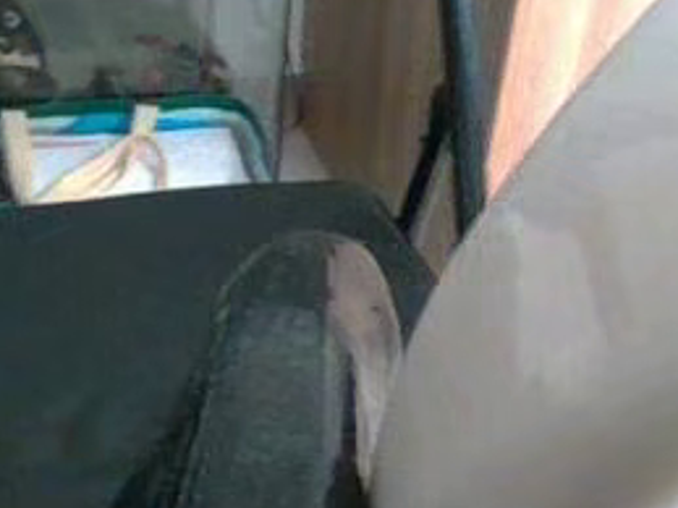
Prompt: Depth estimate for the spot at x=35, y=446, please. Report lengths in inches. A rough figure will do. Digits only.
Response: 20

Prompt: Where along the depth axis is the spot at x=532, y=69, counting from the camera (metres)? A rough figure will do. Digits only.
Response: 0.97

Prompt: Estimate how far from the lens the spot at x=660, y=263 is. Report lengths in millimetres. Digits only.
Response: 62

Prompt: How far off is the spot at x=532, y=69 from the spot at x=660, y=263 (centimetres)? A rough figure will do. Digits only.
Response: 94

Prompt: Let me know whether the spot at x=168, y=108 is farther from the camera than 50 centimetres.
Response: Yes.

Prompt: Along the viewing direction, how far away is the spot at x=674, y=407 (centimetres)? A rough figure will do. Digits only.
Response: 6

